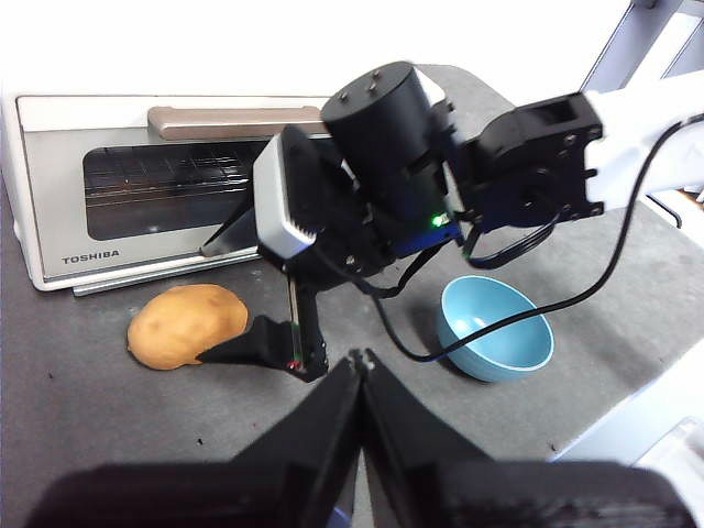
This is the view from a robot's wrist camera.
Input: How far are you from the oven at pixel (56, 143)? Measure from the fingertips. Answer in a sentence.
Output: From the fingertips, the distance to the oven at pixel (56, 143) comes to 30.3 cm.
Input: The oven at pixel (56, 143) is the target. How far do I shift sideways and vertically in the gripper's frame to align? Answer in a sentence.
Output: To center the oven at pixel (56, 143) on the tool axis, the gripper moves 19.8 cm to the left and 3.1 cm up.
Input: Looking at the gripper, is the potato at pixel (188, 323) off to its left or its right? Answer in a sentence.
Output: Measured against the claw, the potato at pixel (188, 323) lies left.
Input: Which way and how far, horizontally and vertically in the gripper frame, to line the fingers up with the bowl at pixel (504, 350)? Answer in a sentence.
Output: To center the bowl at pixel (504, 350) on the tool axis, the gripper moves 15.0 cm to the right and 19.8 cm down.
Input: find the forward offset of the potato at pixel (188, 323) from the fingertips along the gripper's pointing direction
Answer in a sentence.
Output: Along the tool axis, the potato at pixel (188, 323) sits beyond the tool tip by 24.5 cm.
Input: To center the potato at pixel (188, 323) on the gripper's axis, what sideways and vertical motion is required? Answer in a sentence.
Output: In the gripper frame, pointing the fingers straight at the potato at pixel (188, 323) calls for a shift of 13.5 cm to the left and 10.9 cm down.
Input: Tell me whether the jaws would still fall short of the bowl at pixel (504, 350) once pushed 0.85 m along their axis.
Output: No.
